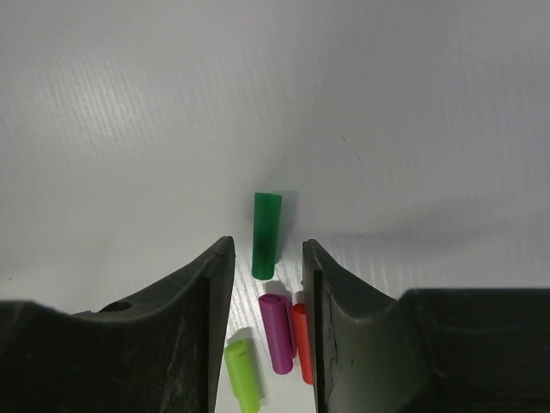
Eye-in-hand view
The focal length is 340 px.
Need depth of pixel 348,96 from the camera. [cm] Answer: 14.5 centimetres
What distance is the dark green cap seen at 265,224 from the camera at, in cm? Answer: 15.3 centimetres
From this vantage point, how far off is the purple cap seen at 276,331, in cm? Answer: 16.5 centimetres
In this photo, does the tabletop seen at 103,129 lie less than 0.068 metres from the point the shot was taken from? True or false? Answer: false
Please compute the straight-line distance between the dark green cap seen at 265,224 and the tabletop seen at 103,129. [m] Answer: 0.093 metres
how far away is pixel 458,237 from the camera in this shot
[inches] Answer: 6.0 inches
